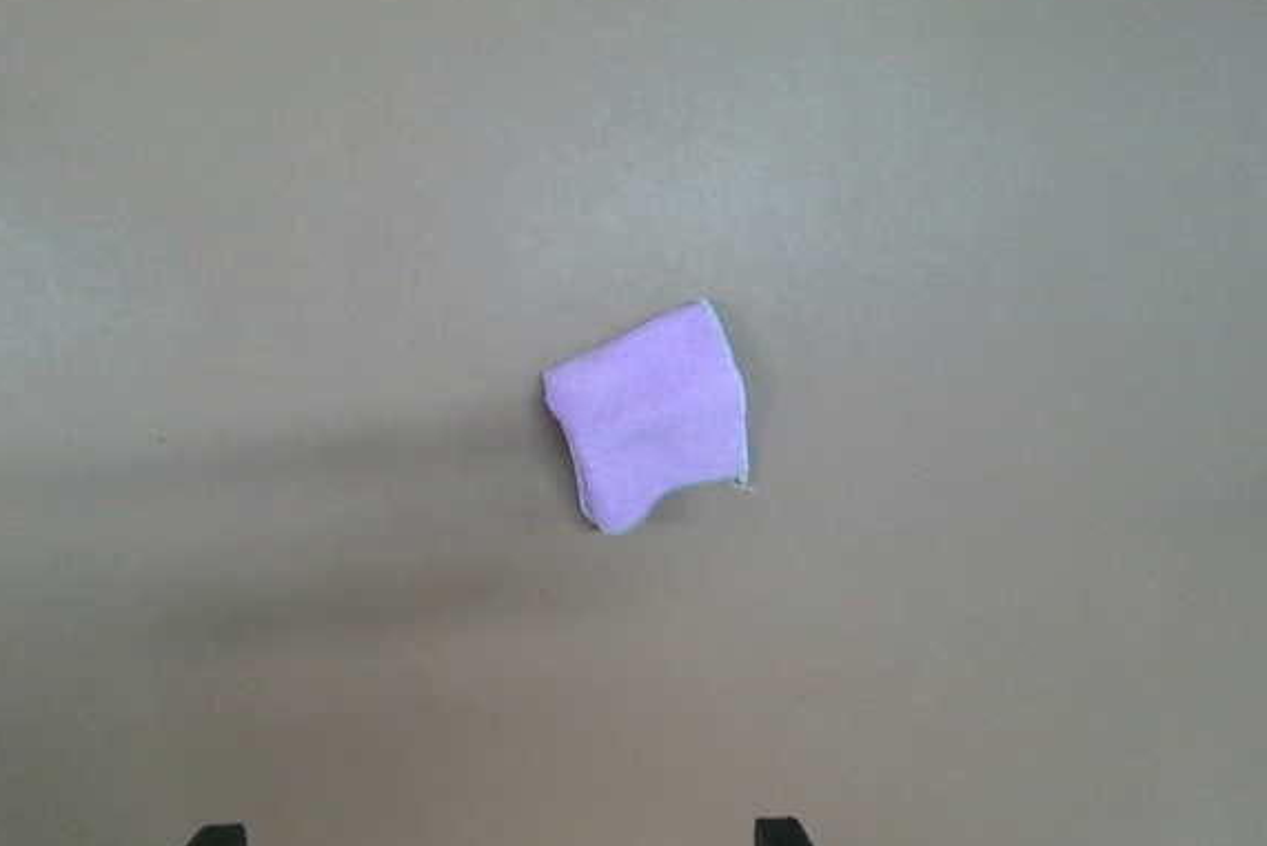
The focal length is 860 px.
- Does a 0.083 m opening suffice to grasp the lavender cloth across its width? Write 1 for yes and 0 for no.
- 0
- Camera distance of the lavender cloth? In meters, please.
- 0.539 m
